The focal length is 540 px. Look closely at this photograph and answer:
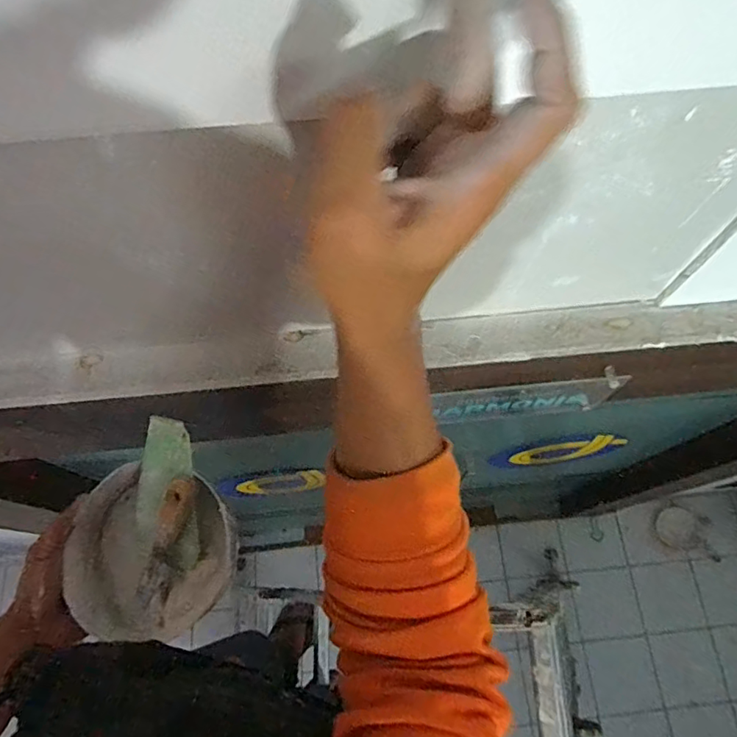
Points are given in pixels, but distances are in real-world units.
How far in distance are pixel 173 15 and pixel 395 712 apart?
0.36m

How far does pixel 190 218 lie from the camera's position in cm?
38.5

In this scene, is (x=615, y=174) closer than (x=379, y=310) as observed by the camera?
No

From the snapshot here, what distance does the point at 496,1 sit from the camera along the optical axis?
0.21 m

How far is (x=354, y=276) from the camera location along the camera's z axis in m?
0.24

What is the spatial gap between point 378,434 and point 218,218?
197mm

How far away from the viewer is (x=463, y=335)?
1.886ft

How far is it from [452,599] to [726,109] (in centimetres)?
34.5

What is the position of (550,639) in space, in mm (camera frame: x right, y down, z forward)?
(216, 322, 646)

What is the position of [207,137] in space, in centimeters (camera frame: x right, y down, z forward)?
(-9.2, -13.2, 31.1)

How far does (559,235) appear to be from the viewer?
457 millimetres

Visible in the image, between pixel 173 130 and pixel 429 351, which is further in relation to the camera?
pixel 429 351

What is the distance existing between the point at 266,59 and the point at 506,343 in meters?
0.38

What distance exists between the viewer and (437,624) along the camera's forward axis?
12.17 inches

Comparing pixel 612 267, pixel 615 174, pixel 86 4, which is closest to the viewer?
pixel 86 4

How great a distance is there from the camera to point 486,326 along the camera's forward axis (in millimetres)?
576

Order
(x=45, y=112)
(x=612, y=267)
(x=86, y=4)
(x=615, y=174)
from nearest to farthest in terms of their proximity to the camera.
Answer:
1. (x=86, y=4)
2. (x=45, y=112)
3. (x=615, y=174)
4. (x=612, y=267)

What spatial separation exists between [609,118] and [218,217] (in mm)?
265

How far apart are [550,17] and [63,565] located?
59.5cm

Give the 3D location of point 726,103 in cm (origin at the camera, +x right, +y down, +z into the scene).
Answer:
(22.1, -16.4, 33.6)

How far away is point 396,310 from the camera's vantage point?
267 millimetres

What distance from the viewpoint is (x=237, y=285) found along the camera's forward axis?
49.1 cm

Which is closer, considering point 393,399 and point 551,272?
point 393,399
